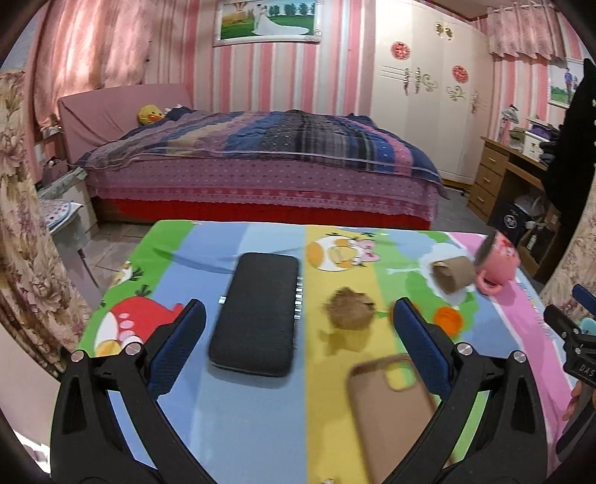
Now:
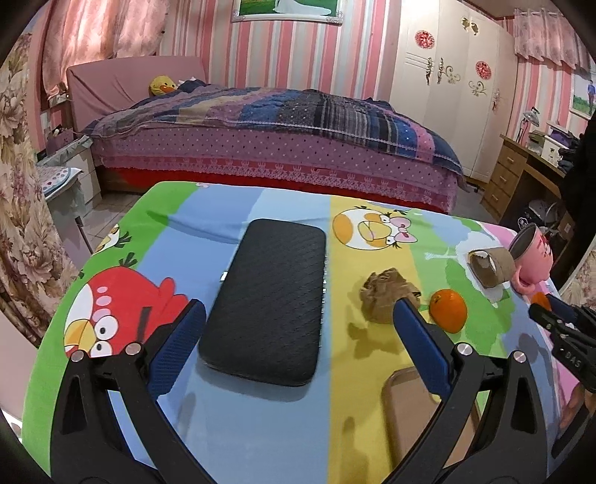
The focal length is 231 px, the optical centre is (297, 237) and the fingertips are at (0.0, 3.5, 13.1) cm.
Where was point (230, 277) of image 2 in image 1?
[227, 300]
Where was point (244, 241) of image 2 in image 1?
[237, 271]
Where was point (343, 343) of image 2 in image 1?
[314, 345]
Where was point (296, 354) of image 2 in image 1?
[278, 352]
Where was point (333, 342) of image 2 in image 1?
[307, 344]
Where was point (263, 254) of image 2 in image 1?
[251, 279]
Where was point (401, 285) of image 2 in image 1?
[355, 299]
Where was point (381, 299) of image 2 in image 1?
[341, 310]
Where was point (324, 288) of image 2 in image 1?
[298, 304]
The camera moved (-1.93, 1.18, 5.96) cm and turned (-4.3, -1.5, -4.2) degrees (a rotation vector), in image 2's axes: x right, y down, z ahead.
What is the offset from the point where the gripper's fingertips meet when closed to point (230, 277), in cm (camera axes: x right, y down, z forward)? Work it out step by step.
In image 1: (227, 300)
Lens distortion: small
Without the rotation = (227, 300) rotated by (4.3, 1.5, 4.2) degrees = (231, 276)
Shift in x = 231 − 230 = 1 px, too small to triangulate
Depth ≈ 17.5 cm
Right of the camera ≈ -5.4 cm
Down from the camera ≈ 3.2 cm
Offset = (right, down, depth) − fingertips = (-5.4, 3.2, 17.5) − (0.0, 3.5, 13.1) = (-5.4, -0.3, 4.4) cm
Between the fingers? no
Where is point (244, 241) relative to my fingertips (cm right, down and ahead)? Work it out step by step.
In image 1: (237, 271)
Lens distortion: small
Without the rotation = (237, 271) rotated by (4.3, 1.5, 4.2) degrees = (242, 249)
Shift in y = 249 − 241 = 8 px, too small to triangulate
Depth ≈ 20.8 cm
Right of the camera = (x − centre x) × depth / focal length = (244 − 297) × 20.8 / 231 = -4.8 cm
Down from the camera = (y − centre y) × depth / focal length = (241 − 237) × 20.8 / 231 = 0.4 cm
Offset = (right, down, depth) − fingertips = (-4.8, 0.4, 20.8) − (0.0, 3.5, 13.1) = (-4.8, -3.1, 7.7) cm
Between the fingers? no
